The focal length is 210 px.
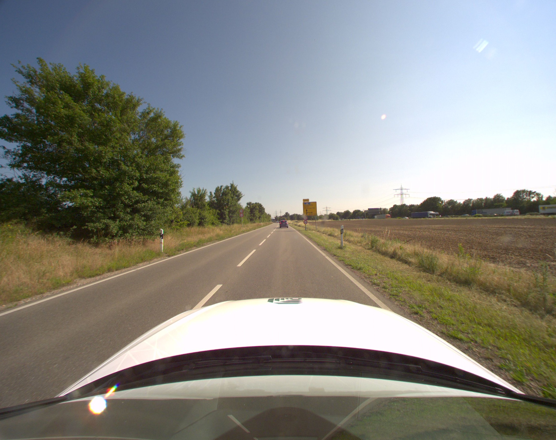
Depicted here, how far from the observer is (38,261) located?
19.9 ft

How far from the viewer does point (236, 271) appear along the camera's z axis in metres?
6.34

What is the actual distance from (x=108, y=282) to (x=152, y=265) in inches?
82.0

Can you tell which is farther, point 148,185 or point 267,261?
point 148,185

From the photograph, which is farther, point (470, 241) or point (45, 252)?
point (470, 241)

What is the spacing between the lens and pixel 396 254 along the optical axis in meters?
8.07

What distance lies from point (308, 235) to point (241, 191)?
20082 millimetres

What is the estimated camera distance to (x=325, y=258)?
821 centimetres

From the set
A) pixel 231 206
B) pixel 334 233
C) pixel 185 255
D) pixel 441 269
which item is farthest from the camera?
pixel 231 206

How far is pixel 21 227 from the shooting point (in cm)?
783

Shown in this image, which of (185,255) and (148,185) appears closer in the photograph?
(185,255)

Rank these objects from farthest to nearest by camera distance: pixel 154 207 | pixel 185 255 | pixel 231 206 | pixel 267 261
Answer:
pixel 231 206 → pixel 154 207 → pixel 185 255 → pixel 267 261

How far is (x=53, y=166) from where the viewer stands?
10.2m

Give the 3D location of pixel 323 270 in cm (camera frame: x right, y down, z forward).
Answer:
(125, 151, 620)

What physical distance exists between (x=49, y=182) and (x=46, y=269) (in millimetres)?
6225

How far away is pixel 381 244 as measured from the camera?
9.82 m

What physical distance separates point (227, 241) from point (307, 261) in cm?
965

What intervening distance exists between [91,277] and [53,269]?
34.8 inches

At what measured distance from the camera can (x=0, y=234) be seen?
269 inches

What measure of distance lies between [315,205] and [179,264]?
25.1 m

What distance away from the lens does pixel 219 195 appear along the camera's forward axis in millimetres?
35943

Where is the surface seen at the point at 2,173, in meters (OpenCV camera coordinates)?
(-12.24, -1.94, 9.12)

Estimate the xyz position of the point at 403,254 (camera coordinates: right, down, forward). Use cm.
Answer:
(452, 132, 773)
